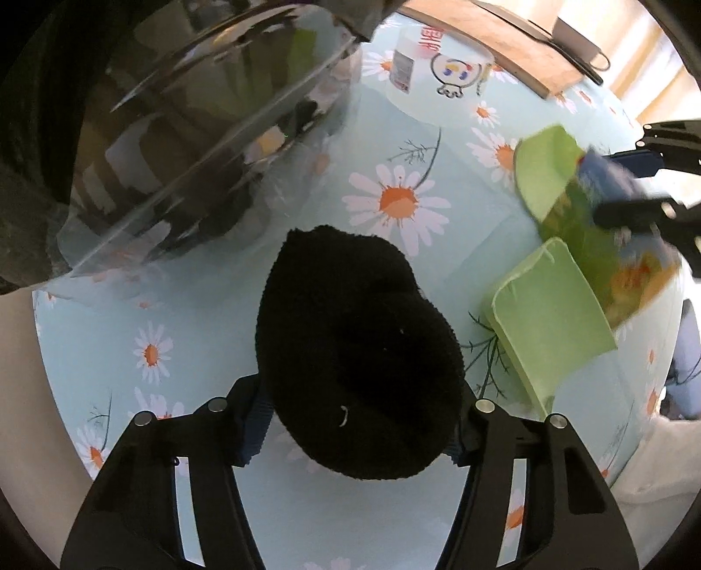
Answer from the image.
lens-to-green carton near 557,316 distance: 11.3 cm
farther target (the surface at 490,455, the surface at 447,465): The surface at 447,465
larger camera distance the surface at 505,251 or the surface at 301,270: The surface at 505,251
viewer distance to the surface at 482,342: 13.3 cm
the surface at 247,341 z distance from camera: 13.3 cm
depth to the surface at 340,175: 15.5 cm
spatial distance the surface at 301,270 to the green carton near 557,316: 13.4 cm
